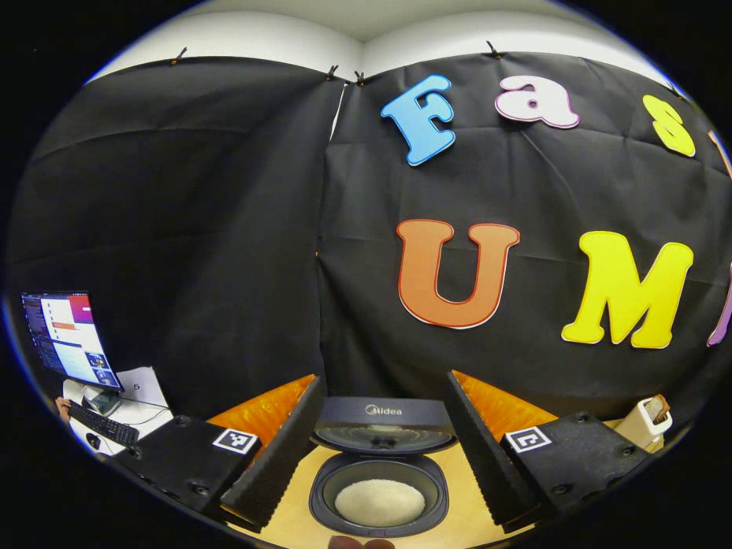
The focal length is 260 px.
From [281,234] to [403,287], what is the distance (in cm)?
42.8

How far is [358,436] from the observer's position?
1.024ft

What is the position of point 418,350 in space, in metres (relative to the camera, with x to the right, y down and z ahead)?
(0.137, 0.234, 0.632)

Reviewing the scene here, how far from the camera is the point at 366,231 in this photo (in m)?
0.74

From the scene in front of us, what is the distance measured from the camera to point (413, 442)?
30.6 centimetres

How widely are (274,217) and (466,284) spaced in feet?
2.01

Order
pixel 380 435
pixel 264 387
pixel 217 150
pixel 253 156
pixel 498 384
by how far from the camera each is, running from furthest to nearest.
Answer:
1. pixel 264 387
2. pixel 253 156
3. pixel 217 150
4. pixel 498 384
5. pixel 380 435

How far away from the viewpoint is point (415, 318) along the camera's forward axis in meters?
0.65

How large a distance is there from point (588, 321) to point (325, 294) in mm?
768

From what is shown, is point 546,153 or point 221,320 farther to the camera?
point 221,320

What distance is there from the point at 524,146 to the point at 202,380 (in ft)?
4.10

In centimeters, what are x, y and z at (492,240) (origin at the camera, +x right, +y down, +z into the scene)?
(29.5, -9.2, 52.9)

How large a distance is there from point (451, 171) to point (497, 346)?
52.2cm

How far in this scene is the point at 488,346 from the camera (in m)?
0.53

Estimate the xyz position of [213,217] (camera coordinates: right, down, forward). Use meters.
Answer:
(-0.468, -0.192, 0.639)

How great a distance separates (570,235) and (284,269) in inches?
31.58

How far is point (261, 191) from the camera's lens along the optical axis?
27.84 inches

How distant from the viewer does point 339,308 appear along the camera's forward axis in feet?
2.67

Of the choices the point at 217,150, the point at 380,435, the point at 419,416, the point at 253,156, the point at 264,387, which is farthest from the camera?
the point at 264,387

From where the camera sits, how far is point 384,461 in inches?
11.87

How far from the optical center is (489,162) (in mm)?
510

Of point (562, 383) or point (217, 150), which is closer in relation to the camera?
point (562, 383)

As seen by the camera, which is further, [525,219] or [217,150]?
[217,150]
